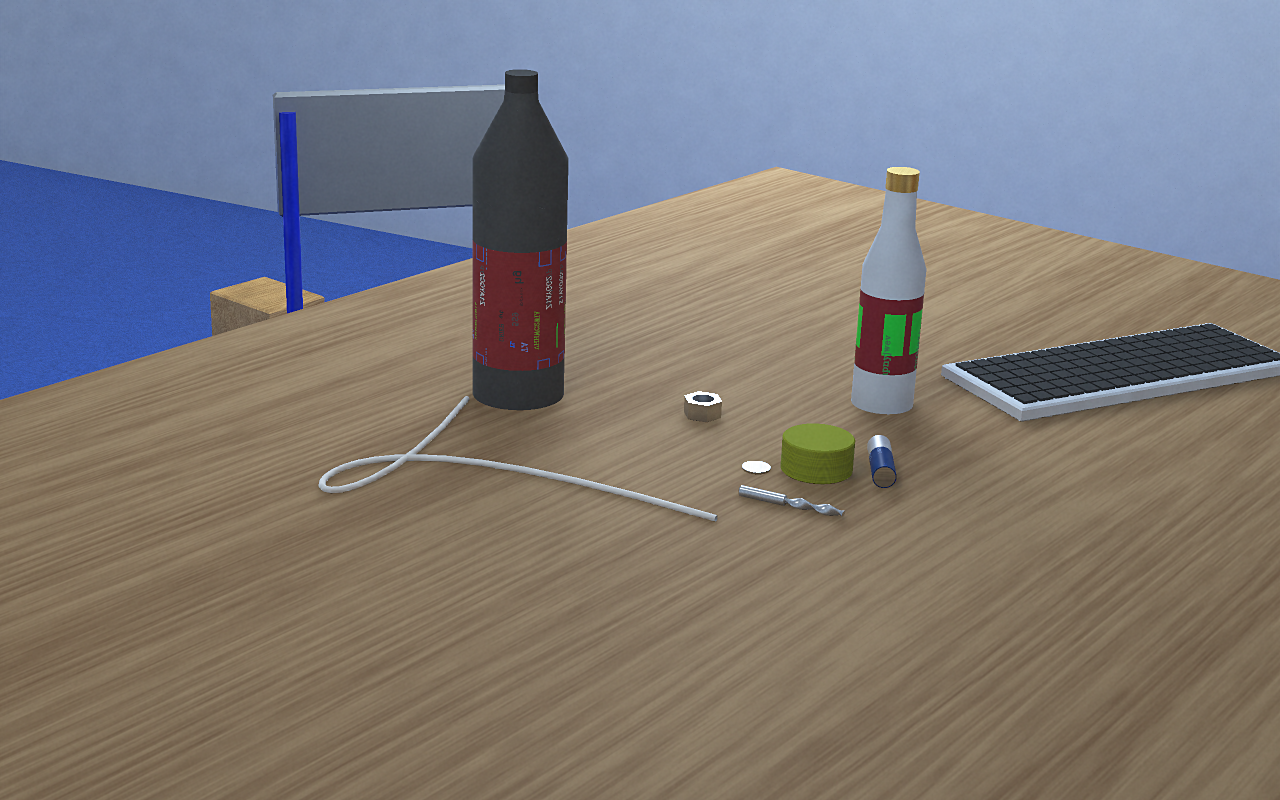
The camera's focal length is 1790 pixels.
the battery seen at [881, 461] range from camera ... 1.55 m
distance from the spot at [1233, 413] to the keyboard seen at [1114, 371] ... 0.12 m
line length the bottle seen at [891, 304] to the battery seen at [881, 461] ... 0.19 m
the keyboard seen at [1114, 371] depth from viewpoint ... 1.79 m
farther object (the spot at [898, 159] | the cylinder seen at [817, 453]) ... the spot at [898, 159]
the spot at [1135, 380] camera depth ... 1.77 m
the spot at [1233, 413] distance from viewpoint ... 1.74 m
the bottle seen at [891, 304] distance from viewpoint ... 1.67 m
